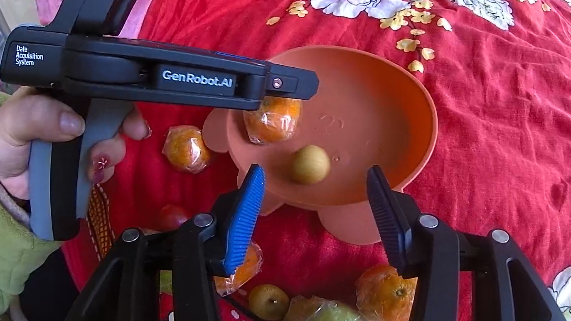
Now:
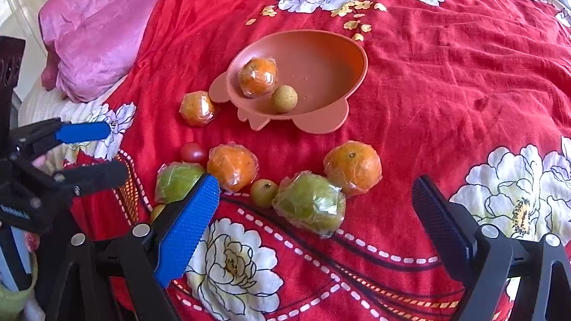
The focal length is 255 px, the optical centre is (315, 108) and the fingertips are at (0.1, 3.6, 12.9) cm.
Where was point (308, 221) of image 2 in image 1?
out of view
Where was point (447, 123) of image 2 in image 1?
[525, 233]
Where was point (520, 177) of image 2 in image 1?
out of view
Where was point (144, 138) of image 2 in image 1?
[122, 176]
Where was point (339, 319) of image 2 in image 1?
out of view
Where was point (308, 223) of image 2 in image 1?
out of view
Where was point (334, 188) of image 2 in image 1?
out of view
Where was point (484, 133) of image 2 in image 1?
[560, 247]
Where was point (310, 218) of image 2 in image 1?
out of view
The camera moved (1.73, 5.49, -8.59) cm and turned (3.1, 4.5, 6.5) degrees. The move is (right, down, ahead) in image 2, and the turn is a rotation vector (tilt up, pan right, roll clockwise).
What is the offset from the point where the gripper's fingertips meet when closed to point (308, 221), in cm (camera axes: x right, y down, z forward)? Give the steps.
In image 1: out of view, so can't triangulate
Estimated depth ~ 15.5 cm
Right of the camera ~ -0.5 cm
Down from the camera ~ 7.3 cm
From the fingertips = (right, down, depth) - fingertips = (-0.5, 7.3, 15.5) - (0.1, 3.6, 12.9) = (-0.6, 3.7, 2.6) cm
If I closed now, would that point be between the fingertips? no
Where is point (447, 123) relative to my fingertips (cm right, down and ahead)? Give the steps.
In image 1: (525, 233)
Lens distortion: too large to triangulate
Estimated depth ~ 19.3 cm
Right of the camera ~ 11.1 cm
Down from the camera ~ 1.3 cm
From the fingertips = (right, down, depth) - fingertips = (11.1, 1.3, 19.3) - (0.1, 3.6, 12.9) = (11.0, -2.3, 6.4) cm
If I closed now, would that point be between the fingertips? no
